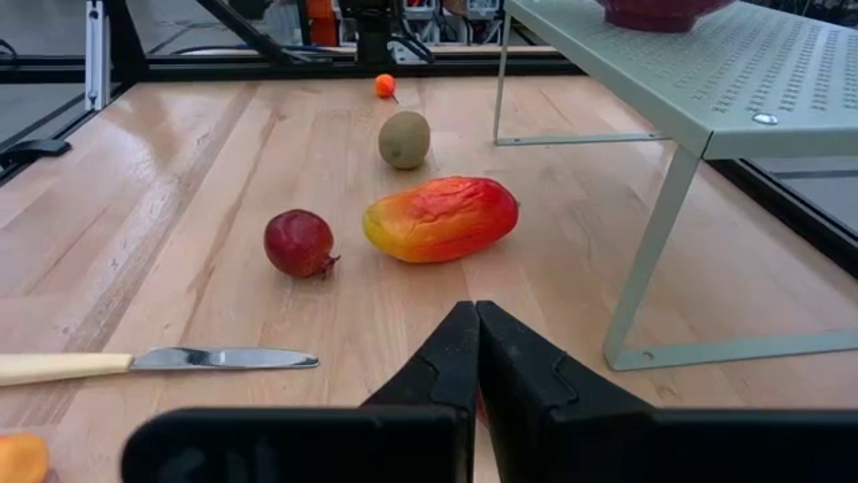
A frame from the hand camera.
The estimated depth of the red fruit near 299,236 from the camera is 11.9 in.
